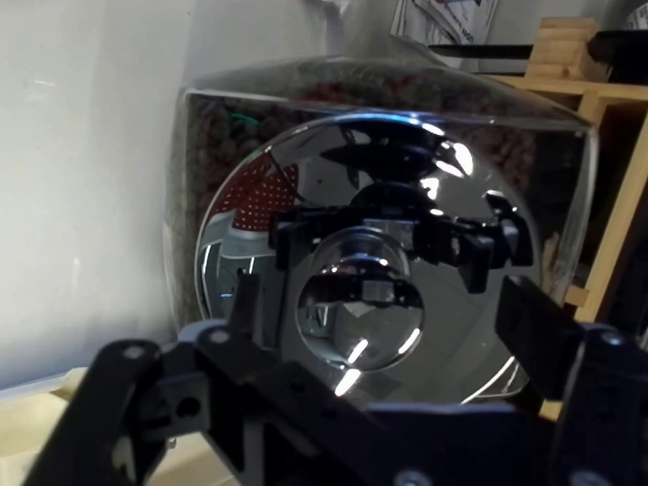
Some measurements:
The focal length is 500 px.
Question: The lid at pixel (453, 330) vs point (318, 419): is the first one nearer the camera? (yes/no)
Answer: no

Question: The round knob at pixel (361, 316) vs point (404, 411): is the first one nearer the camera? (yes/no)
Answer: no

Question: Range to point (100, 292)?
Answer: 27.6 cm

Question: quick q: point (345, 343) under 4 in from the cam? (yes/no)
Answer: no

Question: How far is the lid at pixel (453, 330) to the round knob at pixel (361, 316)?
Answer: 3.9 cm

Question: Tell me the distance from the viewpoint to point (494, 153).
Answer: 19.6 cm

